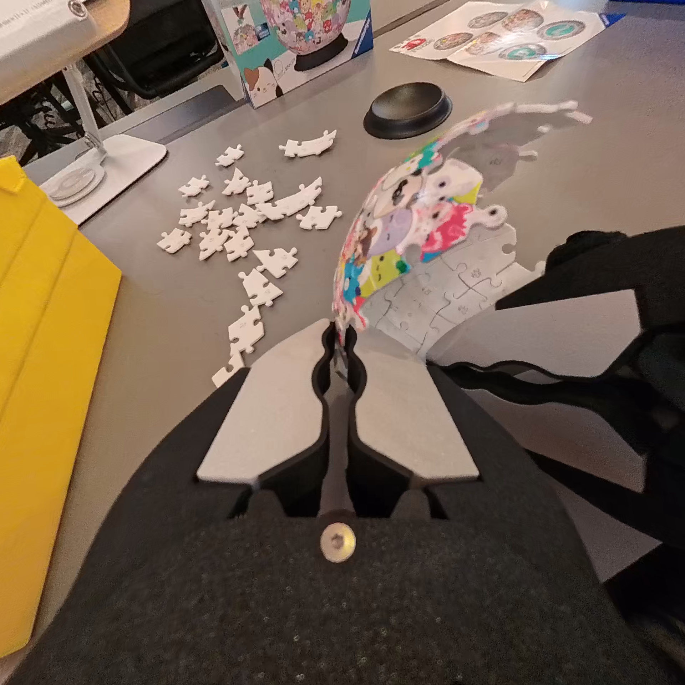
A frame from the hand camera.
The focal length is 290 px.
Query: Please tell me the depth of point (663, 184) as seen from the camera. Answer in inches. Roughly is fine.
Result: 8
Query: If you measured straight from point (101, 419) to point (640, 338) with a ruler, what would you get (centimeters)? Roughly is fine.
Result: 29
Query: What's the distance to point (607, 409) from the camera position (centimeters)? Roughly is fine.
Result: 9
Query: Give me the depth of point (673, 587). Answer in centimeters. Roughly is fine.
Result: 16
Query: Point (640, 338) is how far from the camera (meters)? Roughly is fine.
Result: 0.08
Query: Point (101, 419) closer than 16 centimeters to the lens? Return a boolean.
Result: False
